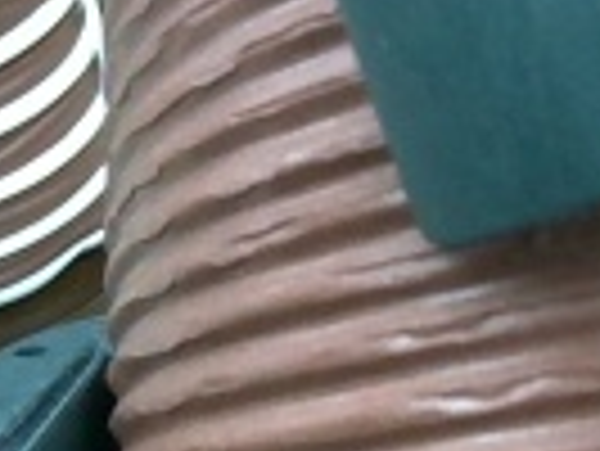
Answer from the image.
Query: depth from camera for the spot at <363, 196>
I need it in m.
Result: I'd say 0.058 metres.
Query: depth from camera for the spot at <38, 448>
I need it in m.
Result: I'd say 0.076 metres.
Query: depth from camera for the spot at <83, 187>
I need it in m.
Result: I'd say 0.237 metres.
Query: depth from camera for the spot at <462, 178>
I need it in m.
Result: I'd say 0.050 metres.
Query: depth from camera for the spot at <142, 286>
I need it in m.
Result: I'd say 0.071 metres.
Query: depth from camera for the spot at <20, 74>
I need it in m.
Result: I'd say 0.214 metres.
